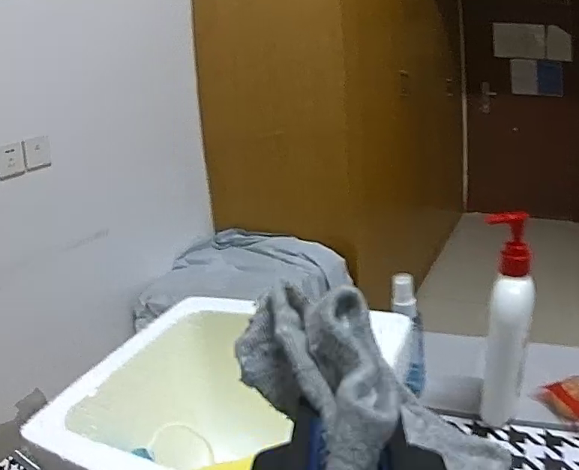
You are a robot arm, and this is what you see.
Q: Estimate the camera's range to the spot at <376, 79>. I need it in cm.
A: 163.3 cm
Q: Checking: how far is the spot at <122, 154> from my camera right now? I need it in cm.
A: 137.2 cm
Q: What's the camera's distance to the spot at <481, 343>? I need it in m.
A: 0.513 m
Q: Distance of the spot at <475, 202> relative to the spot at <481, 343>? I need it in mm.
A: 3491 mm
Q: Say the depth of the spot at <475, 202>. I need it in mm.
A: 3707 mm
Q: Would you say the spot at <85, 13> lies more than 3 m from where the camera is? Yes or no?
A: no
